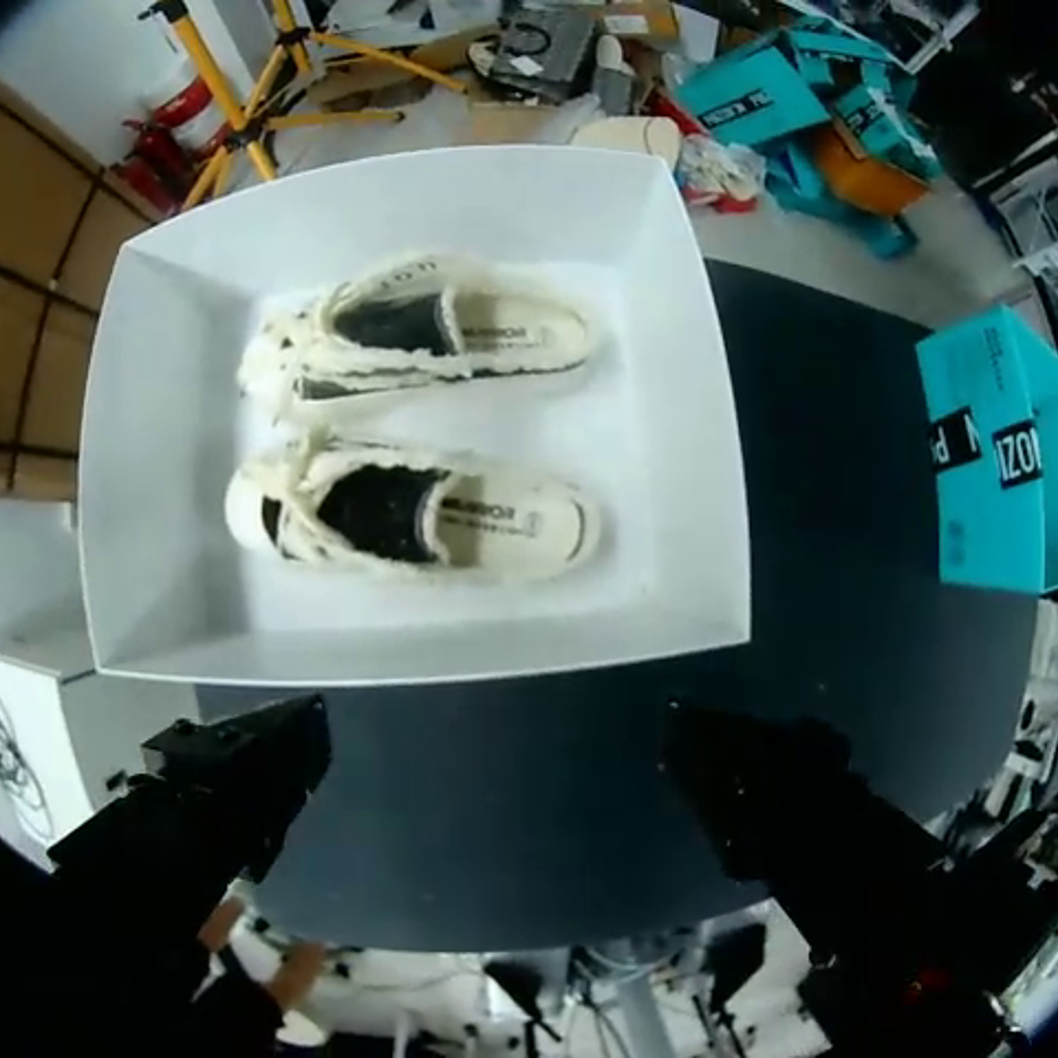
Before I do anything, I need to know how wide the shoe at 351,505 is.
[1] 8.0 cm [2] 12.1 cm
[1]
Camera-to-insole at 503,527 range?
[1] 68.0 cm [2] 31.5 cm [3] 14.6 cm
[2]
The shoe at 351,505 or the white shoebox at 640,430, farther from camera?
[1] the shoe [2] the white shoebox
[2]
